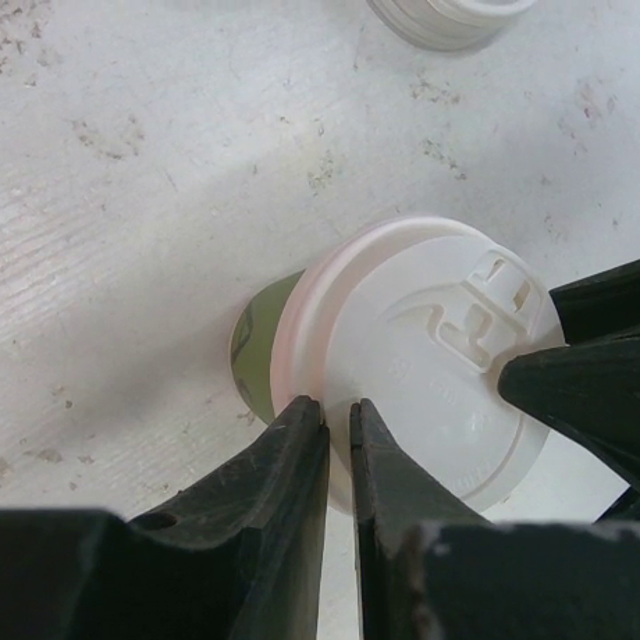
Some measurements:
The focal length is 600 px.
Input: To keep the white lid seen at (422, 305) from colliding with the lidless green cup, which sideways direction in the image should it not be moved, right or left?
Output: Left.
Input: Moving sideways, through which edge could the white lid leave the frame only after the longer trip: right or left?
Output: Left.
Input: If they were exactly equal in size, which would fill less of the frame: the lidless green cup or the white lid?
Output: The lidless green cup.
